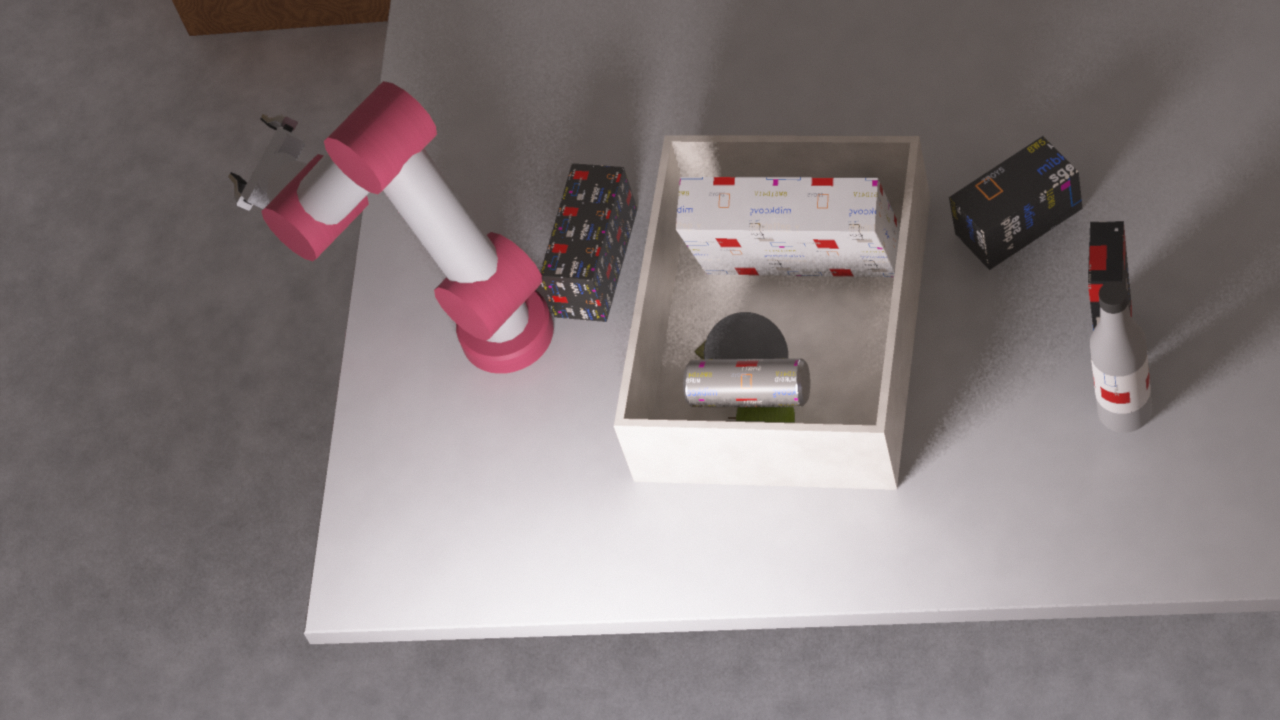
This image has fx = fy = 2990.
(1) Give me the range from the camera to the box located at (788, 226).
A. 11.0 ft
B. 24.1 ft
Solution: A.
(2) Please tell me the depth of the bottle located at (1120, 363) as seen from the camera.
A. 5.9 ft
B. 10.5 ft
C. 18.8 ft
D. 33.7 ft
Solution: B.
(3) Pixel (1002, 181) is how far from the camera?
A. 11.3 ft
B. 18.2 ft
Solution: A.
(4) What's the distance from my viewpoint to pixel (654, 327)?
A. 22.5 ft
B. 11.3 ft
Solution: B.
